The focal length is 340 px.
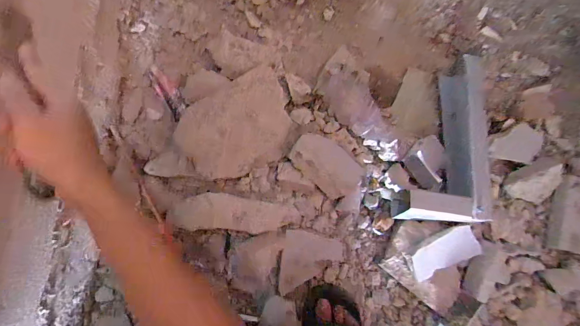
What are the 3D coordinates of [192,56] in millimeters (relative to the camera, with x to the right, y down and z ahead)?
(-173, -190, 600)

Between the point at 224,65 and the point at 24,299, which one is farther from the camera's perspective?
the point at 224,65

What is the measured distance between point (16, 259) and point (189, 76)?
1.189 feet

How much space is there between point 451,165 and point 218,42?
1.518 feet

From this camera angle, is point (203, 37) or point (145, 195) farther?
point (203, 37)

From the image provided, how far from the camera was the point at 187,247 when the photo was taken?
0.576m

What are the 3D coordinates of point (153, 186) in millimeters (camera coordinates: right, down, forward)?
(-225, 39, 555)

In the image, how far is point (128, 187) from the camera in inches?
21.88

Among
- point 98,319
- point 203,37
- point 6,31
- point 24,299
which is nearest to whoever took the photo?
point 6,31

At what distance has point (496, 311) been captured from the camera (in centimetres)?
61.6

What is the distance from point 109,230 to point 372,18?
612 millimetres

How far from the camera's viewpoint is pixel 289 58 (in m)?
0.615

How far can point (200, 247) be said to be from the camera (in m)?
0.577

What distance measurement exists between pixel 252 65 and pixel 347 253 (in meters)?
0.371

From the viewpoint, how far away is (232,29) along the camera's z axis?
2.034 ft

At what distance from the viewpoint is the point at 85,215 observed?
1.771ft

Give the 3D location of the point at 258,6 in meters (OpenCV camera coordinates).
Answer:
(-0.058, -0.293, 0.631)

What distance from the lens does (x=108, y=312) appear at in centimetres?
54.2

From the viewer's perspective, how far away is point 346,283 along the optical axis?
0.599 meters

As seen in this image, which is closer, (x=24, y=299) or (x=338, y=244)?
(x=24, y=299)

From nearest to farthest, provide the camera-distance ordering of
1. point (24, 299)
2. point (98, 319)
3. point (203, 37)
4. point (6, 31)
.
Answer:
1. point (6, 31)
2. point (24, 299)
3. point (98, 319)
4. point (203, 37)

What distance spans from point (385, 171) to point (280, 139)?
19.4 cm

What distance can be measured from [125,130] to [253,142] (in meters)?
0.216
